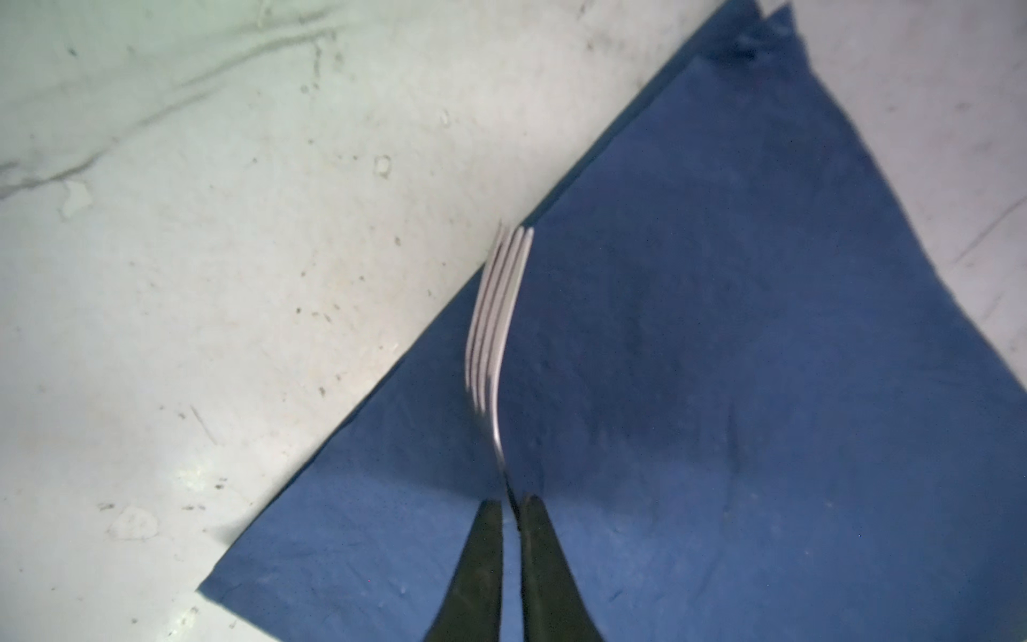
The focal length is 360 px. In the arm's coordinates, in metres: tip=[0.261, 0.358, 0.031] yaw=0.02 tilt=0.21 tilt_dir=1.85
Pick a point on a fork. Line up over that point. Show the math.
Fork: at (498, 333)
Spot straight below the gripper: (504, 488)
Error right in the image ≈ -0.001 m
Error up in the image ≈ 0.044 m
Image right, in the arm's axes = (cos(yaw), sin(yaw)) = (cos(0.02), sin(0.02)) = (1.000, 0.020)
Image up, in the arm's axes = (-sin(yaw), cos(yaw)) = (-0.020, 1.000)
Move = error right × image right + error up × image up = -0.001 × (1.000, 0.020) + 0.044 × (-0.020, 1.000) = (-0.002, 0.044) m
Target = tip + move = (0.261, 0.358) + (-0.002, 0.044) = (0.259, 0.402) m
Distance to move = √((-0.002)² + 0.044²) = 0.044 m
Lined up to begin with (within 0.02 m)? 0.044 ≥ 0.02, so no
